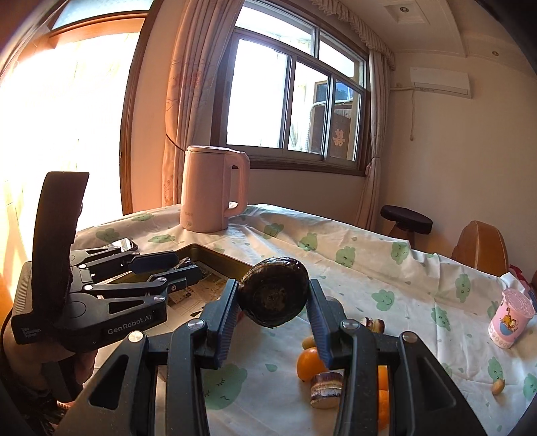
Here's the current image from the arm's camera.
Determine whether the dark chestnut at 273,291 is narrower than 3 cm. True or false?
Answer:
false
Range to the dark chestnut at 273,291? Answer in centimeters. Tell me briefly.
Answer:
Around 10.5 cm.
